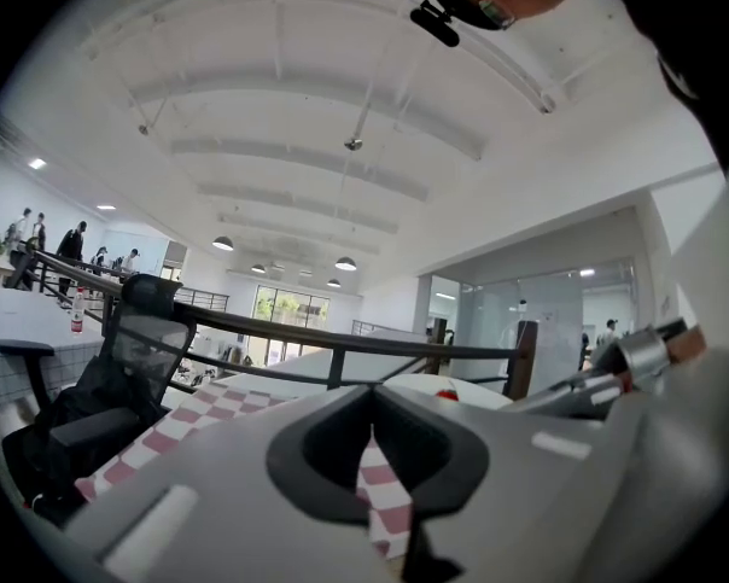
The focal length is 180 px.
| the surface at (x=246, y=266) z-depth (metres) | 5.10 |
| the surface at (x=489, y=371) z-depth (metres) | 3.21 |
| the surface at (x=262, y=221) z-depth (metres) | 4.37 |
| the surface at (x=246, y=392) z-depth (metres) | 0.58 |
| the surface at (x=281, y=316) z-depth (metres) | 5.19 |
| the surface at (x=493, y=235) z-depth (metres) | 1.76 |
| the surface at (x=415, y=298) depth (from camera) (metres) | 3.72 |
